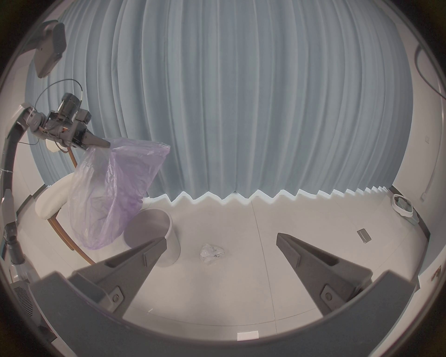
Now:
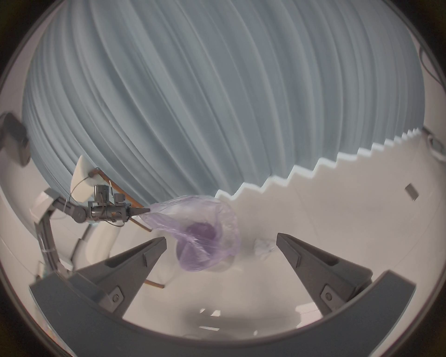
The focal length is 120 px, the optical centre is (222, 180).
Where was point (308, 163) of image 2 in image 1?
[270, 191]
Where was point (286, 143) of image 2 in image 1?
[255, 166]
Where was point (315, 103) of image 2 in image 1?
[289, 140]
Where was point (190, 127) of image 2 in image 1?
[179, 123]
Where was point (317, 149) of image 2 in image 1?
[281, 179]
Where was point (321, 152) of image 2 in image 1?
[284, 184]
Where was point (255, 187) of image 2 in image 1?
[217, 198]
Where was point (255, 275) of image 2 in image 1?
[197, 277]
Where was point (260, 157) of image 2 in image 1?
[230, 171]
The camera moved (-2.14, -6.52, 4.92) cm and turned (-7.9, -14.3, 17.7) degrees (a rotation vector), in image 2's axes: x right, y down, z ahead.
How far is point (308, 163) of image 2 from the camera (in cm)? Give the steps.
Same point in image 1: (270, 191)
Lens distortion: too large to triangulate
Estimated depth ≈ 66.5 cm
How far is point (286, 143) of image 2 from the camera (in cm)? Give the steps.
Same point in image 1: (255, 166)
Lens distortion: too large to triangulate
Estimated depth ≈ 60.6 cm
